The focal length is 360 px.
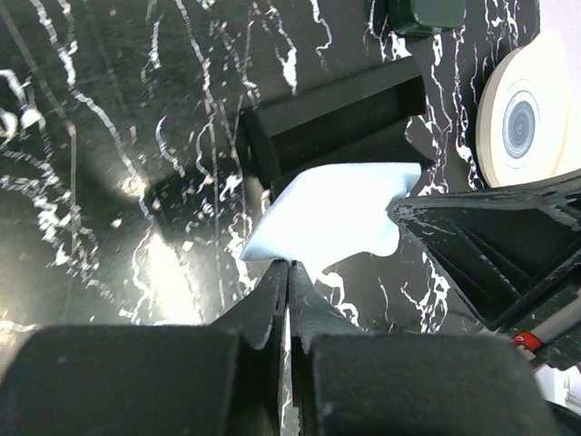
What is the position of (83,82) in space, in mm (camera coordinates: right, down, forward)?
(-123, -82, 206)

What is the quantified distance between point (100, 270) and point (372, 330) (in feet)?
0.866

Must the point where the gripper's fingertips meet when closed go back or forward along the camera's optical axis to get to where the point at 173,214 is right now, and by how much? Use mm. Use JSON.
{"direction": "forward", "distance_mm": 95}

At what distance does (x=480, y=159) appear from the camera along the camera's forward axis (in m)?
0.410

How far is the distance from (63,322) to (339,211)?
0.184 m

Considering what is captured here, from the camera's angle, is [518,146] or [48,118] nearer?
[48,118]

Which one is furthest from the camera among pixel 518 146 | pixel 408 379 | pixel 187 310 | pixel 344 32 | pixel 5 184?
pixel 518 146

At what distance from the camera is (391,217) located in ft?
0.670

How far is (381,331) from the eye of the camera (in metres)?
0.375

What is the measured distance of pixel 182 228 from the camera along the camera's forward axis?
0.816 ft

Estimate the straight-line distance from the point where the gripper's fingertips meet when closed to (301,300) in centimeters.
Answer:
5.2

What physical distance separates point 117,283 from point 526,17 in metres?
0.535

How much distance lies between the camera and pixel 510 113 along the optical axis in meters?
0.421

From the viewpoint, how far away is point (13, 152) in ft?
0.635

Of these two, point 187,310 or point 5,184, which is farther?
point 187,310

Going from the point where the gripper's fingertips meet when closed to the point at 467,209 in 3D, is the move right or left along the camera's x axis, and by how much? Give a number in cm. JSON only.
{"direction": "right", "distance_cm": 8.7}

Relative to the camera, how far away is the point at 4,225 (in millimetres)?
196

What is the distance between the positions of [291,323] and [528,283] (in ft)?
0.416

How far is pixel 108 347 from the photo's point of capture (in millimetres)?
32

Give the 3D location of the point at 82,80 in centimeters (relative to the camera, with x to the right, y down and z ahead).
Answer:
(-12.3, -8.3, 20.5)

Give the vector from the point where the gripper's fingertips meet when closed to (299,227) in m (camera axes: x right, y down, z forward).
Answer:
(0.005, -0.016, 0.019)

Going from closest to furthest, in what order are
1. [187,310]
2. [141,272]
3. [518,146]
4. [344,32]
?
1. [141,272]
2. [187,310]
3. [344,32]
4. [518,146]

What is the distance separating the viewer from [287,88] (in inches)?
10.83

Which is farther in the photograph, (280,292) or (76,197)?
(76,197)

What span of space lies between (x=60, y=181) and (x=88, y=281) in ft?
0.210

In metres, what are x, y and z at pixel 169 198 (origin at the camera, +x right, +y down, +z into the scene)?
(-0.084, -0.016, 0.241)

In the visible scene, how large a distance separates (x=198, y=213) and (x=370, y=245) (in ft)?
0.409
